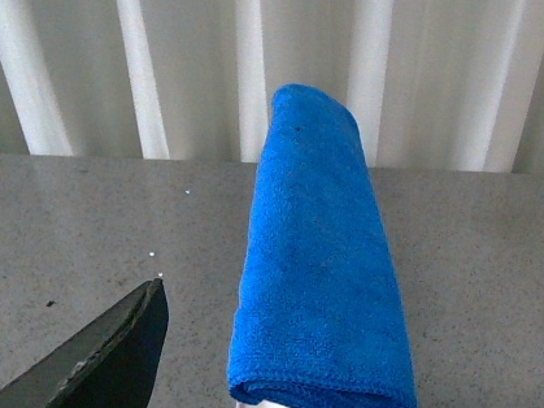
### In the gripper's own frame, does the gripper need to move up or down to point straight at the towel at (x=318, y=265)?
Down.

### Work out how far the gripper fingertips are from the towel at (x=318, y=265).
230 millimetres.

